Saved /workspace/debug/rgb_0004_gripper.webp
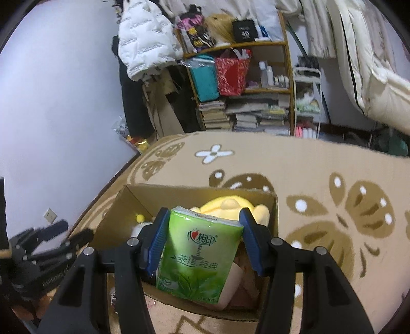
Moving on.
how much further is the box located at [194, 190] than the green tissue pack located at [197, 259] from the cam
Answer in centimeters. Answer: 11.5
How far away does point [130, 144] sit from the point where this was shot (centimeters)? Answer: 128.4
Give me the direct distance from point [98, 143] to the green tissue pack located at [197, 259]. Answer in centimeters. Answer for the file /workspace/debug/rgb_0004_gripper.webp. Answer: 124.4
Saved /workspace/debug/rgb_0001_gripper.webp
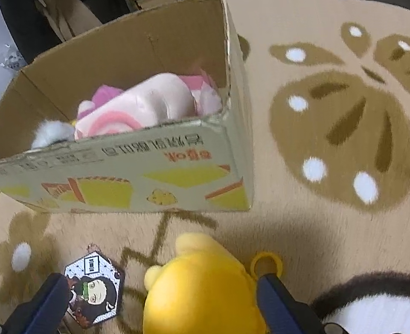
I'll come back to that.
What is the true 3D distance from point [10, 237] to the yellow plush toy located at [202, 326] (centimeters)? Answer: 26.9
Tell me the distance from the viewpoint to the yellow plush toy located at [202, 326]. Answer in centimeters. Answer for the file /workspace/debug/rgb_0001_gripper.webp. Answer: 13.0
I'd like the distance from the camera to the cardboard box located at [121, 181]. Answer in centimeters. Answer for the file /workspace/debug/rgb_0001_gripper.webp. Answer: 17.5
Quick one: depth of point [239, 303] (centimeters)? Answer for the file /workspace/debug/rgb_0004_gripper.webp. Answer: 13.2
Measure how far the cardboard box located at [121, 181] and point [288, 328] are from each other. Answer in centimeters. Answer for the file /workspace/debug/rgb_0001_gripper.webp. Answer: 14.1
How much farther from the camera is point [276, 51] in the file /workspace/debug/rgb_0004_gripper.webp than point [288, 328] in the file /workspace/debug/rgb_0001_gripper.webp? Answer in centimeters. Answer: 74.8
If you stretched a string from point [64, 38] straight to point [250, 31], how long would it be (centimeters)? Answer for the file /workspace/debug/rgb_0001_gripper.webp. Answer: 103.5
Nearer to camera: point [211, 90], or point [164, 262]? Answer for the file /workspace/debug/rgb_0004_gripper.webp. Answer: point [164, 262]
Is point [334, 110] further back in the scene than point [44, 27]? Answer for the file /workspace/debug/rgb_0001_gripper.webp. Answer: no
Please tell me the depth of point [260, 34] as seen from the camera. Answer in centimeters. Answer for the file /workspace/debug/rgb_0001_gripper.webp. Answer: 33.5
